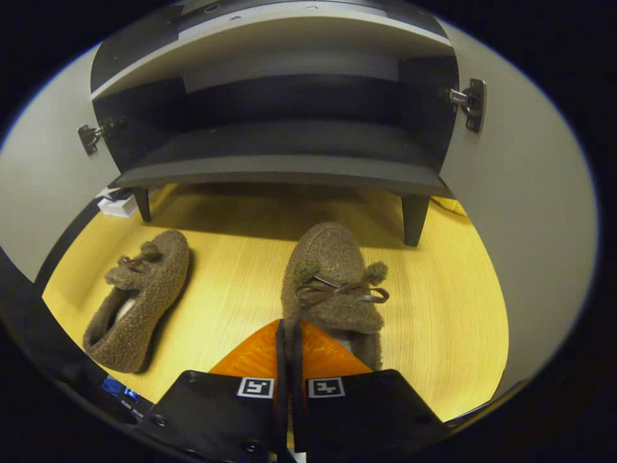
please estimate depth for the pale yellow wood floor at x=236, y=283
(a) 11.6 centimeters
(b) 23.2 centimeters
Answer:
b
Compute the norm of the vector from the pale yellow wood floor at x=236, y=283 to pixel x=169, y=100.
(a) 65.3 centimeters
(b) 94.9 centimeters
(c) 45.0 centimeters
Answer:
c
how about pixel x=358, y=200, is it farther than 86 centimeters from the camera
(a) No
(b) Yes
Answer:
a
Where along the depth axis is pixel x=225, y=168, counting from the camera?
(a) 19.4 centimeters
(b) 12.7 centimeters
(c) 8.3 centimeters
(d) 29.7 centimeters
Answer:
a
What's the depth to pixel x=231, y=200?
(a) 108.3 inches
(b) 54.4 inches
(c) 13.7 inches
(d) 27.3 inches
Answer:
c
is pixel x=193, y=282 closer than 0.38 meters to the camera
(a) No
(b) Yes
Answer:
b
